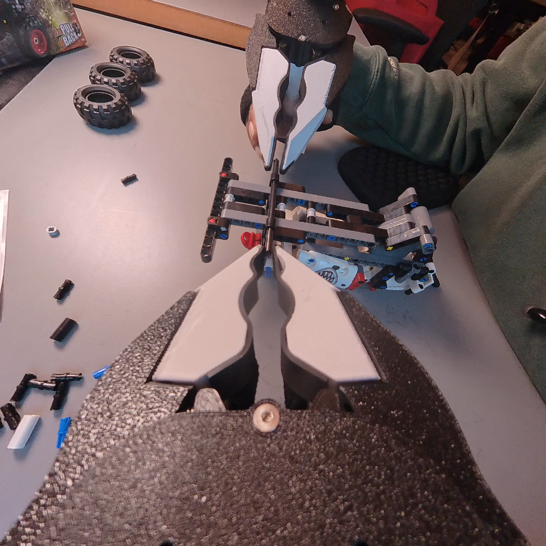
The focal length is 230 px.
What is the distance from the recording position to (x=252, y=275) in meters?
0.107

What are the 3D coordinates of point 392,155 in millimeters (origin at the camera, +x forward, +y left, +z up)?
(344, -179, 177)

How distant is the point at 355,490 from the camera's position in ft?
0.137

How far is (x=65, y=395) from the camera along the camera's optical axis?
0.491ft

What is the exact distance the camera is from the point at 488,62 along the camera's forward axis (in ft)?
1.005

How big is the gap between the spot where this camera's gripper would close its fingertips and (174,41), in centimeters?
51.3

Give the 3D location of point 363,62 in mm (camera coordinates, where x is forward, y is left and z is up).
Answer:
(279, -110, 256)

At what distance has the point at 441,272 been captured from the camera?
27.4cm

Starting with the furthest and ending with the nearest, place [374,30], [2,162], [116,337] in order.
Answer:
[374,30] > [2,162] > [116,337]

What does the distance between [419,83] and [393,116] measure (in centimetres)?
4.5

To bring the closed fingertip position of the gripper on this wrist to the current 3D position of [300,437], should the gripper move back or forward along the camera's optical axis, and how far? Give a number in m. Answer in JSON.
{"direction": "back", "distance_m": 0.104}

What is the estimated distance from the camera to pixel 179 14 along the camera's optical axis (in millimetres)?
410

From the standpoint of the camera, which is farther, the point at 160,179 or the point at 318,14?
the point at 160,179

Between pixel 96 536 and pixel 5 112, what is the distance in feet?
1.351

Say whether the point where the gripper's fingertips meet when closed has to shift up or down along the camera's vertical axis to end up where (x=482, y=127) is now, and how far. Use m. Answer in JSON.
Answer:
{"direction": "up", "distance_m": 0.179}

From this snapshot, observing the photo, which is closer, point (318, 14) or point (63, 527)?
point (63, 527)

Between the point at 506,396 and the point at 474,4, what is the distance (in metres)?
1.111

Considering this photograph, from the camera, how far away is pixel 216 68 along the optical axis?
39.8 cm

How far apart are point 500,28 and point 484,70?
3211 mm

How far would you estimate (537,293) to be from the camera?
8.60 inches

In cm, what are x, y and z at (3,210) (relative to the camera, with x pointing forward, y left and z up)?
(20.1, 23.7, 5.5)

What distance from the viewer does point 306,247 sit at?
19.1 centimetres

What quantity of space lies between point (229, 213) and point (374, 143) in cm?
30.7

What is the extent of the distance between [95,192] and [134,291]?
0.121m

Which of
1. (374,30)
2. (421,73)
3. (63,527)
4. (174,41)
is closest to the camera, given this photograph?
(63,527)

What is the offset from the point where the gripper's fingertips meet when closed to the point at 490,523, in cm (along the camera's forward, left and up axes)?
(-11.2, -3.9, -5.9)
